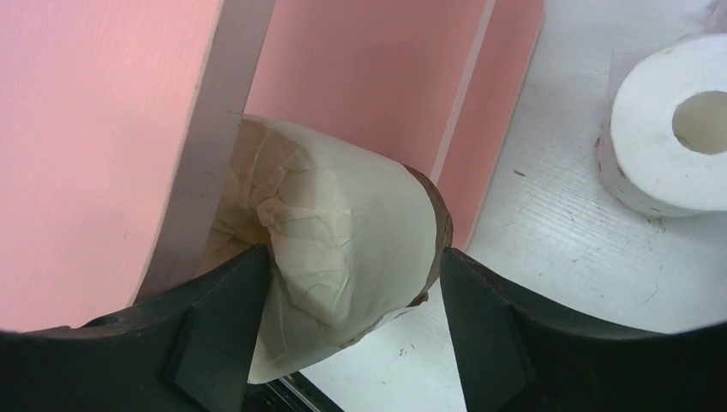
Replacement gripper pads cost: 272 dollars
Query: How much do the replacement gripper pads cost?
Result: The replacement gripper pads cost 272 dollars.
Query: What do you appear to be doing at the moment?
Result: I seem to be handling a crumpled paper-like item, either putting it into the pink box-like structure or taking it out.
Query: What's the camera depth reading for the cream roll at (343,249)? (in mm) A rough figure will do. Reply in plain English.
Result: The distance from the camera to the cream roll at (343,249) comes out to 123 millimetres.
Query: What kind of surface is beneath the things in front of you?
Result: They are on a plain white or light grey surface with a few small specks on it.
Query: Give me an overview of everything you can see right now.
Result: Two dark gripper fingers reach in from the bottom, on either side of a crumpled cream and brown paper-like item. A pink box-like structure with a greyish edge fills the upper left. A white paper roll stands on the pale surface at the right.
